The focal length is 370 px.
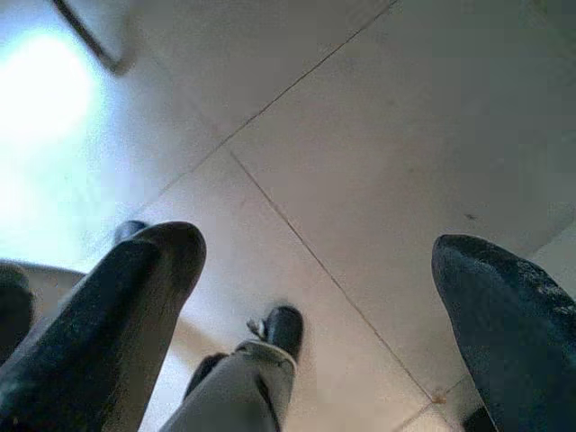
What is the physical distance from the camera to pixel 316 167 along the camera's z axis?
625 mm

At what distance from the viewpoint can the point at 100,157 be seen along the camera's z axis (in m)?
0.66

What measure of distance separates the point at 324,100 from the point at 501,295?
1.962 feet

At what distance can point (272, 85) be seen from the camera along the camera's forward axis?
0.64 metres

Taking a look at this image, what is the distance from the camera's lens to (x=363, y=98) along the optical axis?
2.051 ft

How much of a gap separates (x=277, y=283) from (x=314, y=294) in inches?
2.59

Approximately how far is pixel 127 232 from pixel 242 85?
0.33 meters

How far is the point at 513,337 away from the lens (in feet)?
0.22

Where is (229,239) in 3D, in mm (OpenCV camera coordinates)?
(-102, 49, 632)

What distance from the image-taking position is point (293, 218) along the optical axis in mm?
626

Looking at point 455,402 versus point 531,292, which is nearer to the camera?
point 531,292

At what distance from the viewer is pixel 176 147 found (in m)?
0.65

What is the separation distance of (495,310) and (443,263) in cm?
2.1

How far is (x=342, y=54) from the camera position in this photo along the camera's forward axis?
63.3 centimetres

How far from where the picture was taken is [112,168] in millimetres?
656

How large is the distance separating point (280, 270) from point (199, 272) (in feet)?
1.74

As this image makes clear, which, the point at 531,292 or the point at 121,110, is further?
the point at 121,110

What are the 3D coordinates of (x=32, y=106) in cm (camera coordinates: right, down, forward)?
(-47.7, -19.6, 67.8)

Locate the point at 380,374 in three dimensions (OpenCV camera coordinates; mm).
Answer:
(154, 274, 611)

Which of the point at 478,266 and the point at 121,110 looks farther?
the point at 121,110

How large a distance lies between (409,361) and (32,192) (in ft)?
2.42
